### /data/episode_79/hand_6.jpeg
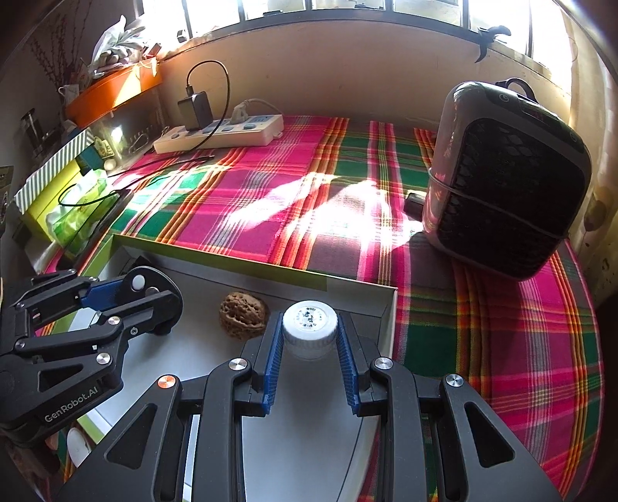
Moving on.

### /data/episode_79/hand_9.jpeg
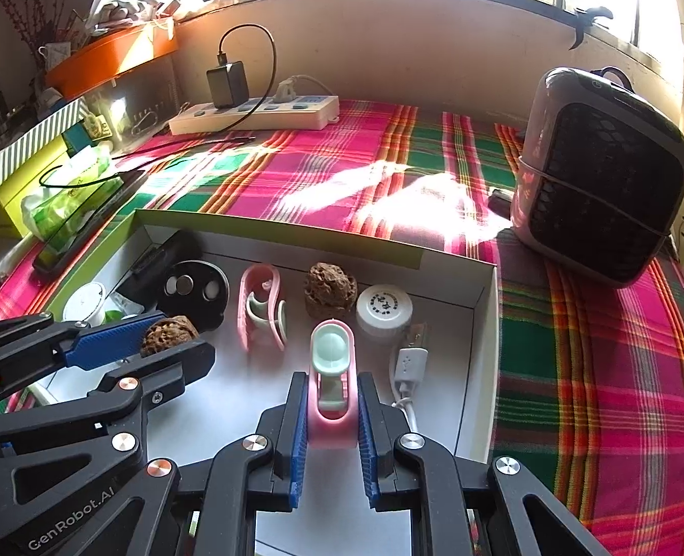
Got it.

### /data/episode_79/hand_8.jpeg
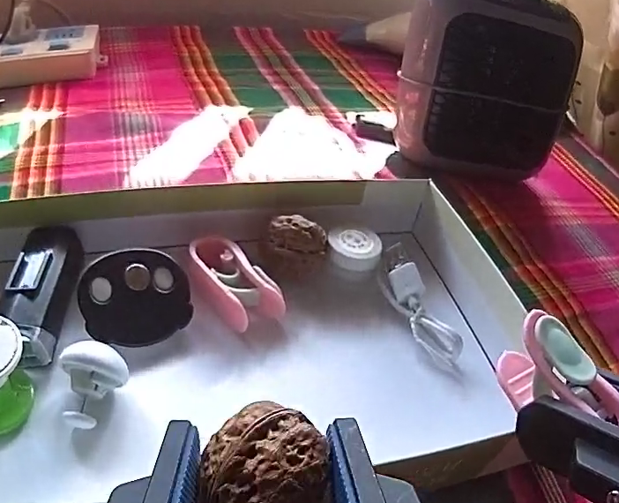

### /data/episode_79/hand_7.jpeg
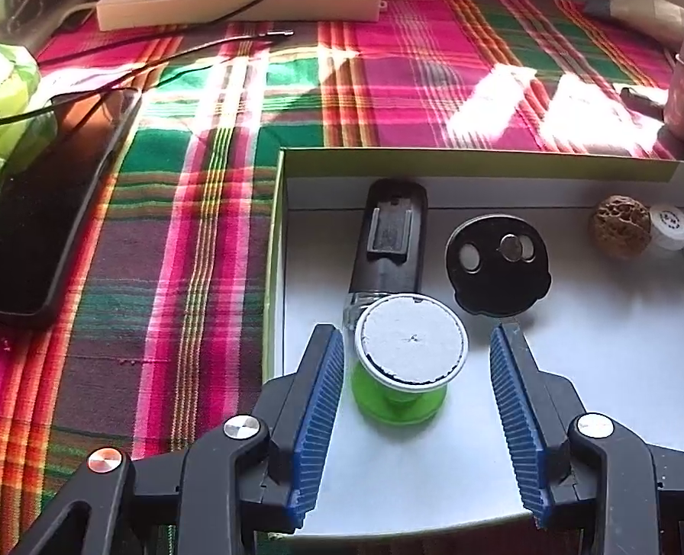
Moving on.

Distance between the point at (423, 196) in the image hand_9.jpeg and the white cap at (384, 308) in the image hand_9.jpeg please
133 millimetres

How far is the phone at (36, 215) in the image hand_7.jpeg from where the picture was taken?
201 millimetres

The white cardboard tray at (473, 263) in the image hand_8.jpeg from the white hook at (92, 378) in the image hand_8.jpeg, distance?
173 millimetres

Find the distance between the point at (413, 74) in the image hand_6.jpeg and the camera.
286 millimetres

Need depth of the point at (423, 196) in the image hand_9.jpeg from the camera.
239 millimetres

